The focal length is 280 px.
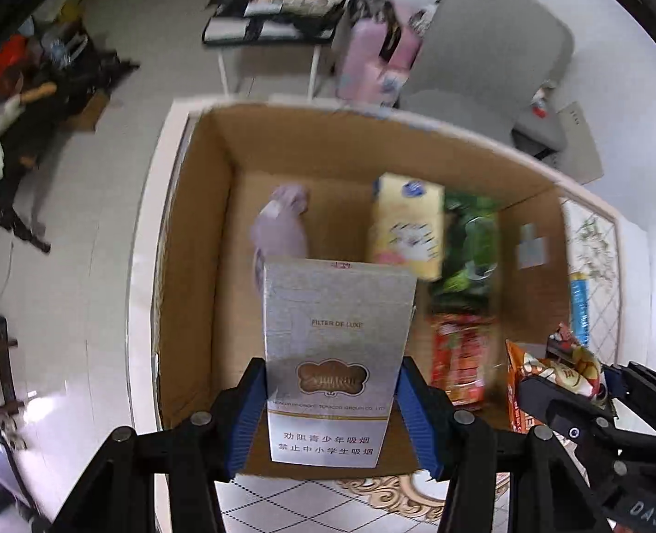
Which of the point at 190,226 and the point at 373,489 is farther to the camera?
the point at 373,489

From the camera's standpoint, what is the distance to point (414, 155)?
8.89 inches

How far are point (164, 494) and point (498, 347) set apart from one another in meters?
0.452

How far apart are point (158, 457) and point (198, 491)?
0.078ft

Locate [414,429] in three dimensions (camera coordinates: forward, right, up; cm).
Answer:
(8.5, 3.1, -5.7)

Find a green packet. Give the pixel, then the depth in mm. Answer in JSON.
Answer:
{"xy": [466, 247], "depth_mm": 246}

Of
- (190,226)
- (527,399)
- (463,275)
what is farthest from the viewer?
(463,275)

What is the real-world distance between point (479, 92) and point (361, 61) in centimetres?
38.4

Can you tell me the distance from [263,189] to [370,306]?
211 millimetres

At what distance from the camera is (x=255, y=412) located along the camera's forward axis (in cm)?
9.3

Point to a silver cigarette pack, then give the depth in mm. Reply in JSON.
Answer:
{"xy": [335, 358], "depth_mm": 107}

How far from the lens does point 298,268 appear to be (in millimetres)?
100

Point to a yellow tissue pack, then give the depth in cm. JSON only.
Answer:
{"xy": [406, 226], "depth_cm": 24.2}

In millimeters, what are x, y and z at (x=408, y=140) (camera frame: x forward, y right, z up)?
(206, 64, 102)

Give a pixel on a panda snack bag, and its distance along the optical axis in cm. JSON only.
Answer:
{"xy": [554, 371], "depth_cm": 11.0}

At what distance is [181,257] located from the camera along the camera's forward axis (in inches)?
7.00

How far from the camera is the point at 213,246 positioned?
0.242 metres

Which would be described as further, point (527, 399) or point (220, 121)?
point (220, 121)

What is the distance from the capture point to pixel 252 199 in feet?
0.892

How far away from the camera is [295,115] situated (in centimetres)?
18.6

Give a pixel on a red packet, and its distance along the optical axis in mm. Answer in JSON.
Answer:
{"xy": [462, 358], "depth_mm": 243}

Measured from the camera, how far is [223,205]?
0.832 feet

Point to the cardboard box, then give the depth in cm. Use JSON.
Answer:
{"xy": [199, 261], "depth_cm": 20.8}
